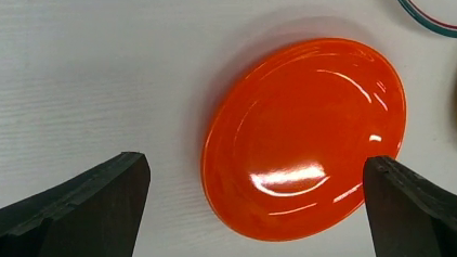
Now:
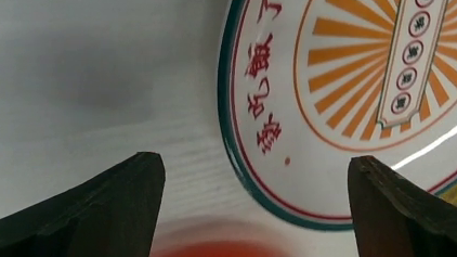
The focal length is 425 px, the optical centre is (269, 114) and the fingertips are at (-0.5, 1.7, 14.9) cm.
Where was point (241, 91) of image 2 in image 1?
out of view
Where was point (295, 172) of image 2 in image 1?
out of view
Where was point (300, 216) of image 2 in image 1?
[409, 3]
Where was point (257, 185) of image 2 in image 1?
out of view
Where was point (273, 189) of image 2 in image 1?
out of view
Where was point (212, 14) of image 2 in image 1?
out of view
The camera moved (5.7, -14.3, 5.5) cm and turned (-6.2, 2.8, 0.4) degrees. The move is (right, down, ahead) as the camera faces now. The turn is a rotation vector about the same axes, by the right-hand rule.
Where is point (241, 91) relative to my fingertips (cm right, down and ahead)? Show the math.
Same point in image 1: out of view, so can't triangulate
Depth by eye ≈ 15.2 cm
Right of the camera = (x − centre x) × depth / focal length = (241 − 269) × 15.2 / 425 = -1.0 cm
Down from the camera = (y − centre y) × depth / focal length = (91 − 114) × 15.2 / 425 = -0.8 cm
Offset = (right, down, depth) − fingertips = (-1.0, -0.8, 15.2) − (-0.5, 1.7, 14.9) = (-0.5, -2.5, 0.3) cm
Is that point where the fingertips would close? no
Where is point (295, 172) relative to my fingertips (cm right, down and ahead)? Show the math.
Same point in image 1: out of view, so can't triangulate
Depth by eye ≈ 19.6 cm
Right of the camera = (x − centre x) × depth / focal length = (295 − 269) × 19.6 / 425 = 1.2 cm
Down from the camera = (y − centre y) × depth / focal length = (172 − 114) × 19.6 / 425 = 2.7 cm
Offset = (right, down, depth) − fingertips = (1.2, 2.7, 19.6) − (-0.5, 1.7, 14.9) = (1.7, 1.0, 4.7) cm
Is that point where the fingertips would close? no
